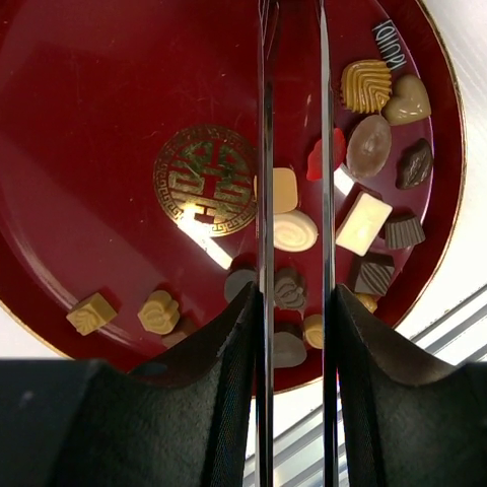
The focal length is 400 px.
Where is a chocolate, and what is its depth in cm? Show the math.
Location: (415, 166)
Edges: (395, 185), (431, 149)
Span in the image = sqrt((431 - 395)^2 + (185 - 149)^2) = 51 px
Real span ≈ 3.0 cm
Depth = focal length * real span / span in the image = 400 * 3.0 / 51 = 23.5 cm
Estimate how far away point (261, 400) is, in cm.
12.7
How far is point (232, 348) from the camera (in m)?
0.089
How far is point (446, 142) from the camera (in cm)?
23.4
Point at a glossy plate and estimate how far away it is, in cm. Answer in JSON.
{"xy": [108, 95], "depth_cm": 22.8}
